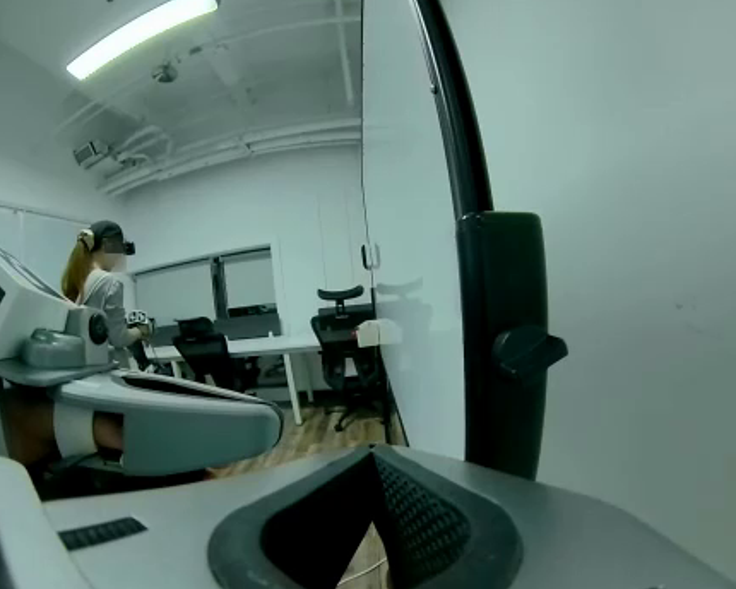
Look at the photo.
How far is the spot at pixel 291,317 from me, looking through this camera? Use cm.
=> around 282.0 cm
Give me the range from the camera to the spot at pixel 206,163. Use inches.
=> around 103.4 in
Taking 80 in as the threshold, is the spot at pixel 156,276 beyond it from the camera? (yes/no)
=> yes
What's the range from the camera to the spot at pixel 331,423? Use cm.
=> around 216.1 cm
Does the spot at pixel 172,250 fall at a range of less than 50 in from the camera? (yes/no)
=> no
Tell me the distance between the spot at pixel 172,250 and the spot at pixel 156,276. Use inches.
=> around 17.7 in
